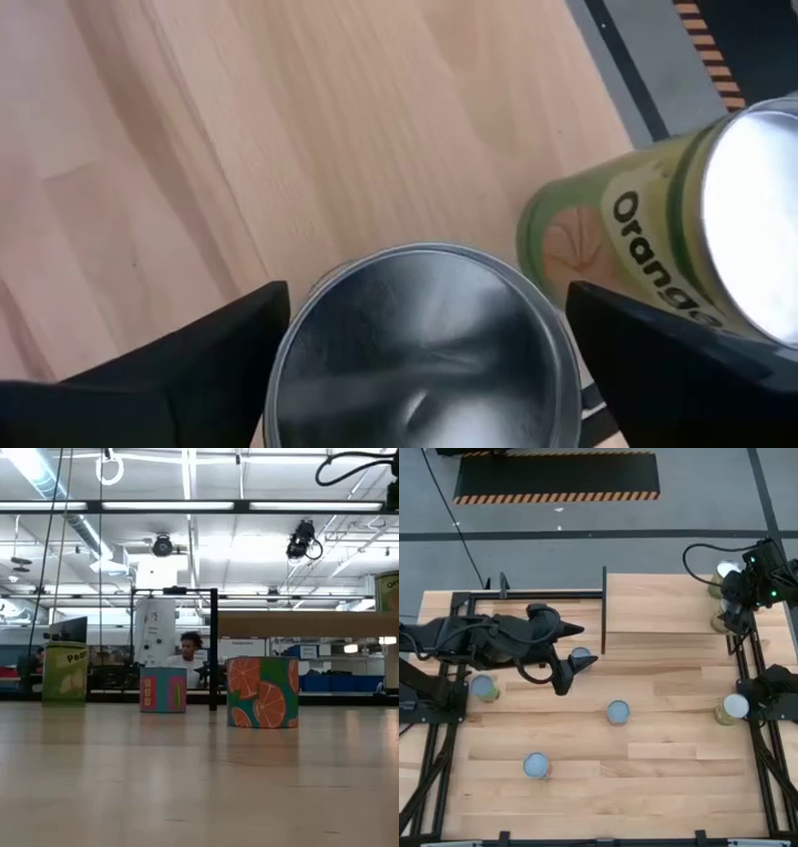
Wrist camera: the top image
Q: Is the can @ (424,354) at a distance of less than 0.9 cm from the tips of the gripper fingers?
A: no
